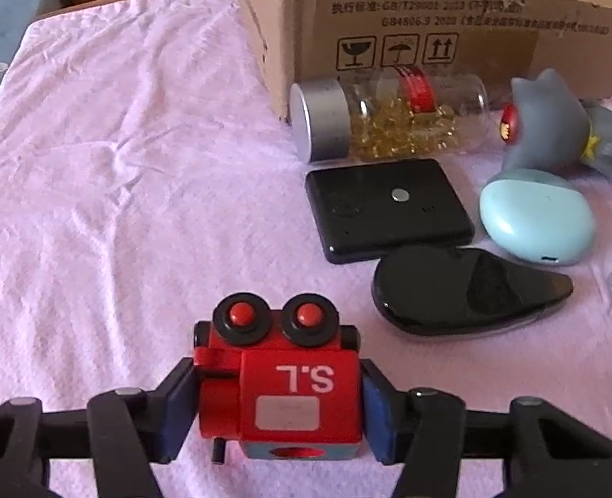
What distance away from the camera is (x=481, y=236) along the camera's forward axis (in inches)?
8.29

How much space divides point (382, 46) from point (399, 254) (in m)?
0.11

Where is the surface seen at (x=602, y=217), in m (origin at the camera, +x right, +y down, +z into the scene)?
(0.158, -0.017, 0.221)

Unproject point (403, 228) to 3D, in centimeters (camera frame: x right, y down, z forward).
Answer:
(4.1, -0.9, 20.1)

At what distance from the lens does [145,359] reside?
0.555 ft

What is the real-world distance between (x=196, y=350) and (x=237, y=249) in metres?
0.07

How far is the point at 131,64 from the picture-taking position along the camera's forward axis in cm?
30.1

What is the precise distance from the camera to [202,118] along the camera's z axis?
25.9cm

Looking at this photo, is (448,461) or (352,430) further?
(352,430)

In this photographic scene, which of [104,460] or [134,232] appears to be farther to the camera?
[134,232]

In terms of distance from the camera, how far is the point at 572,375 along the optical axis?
6.55 inches

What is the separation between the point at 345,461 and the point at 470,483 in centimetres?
4.3

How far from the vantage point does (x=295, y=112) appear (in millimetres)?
220

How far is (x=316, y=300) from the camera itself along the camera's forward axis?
145 millimetres

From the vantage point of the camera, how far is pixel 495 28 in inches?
8.98

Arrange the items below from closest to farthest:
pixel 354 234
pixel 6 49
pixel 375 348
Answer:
pixel 375 348
pixel 354 234
pixel 6 49

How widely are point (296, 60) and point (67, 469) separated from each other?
0.653 ft

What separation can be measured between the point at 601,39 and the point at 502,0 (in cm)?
9.1

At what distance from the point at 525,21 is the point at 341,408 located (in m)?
0.23

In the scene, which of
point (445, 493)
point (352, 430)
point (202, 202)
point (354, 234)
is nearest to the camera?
point (445, 493)

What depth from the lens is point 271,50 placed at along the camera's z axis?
0.23 m

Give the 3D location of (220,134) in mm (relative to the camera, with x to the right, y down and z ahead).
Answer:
(-45, -61, 251)

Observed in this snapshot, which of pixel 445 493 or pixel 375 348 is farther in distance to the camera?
pixel 375 348
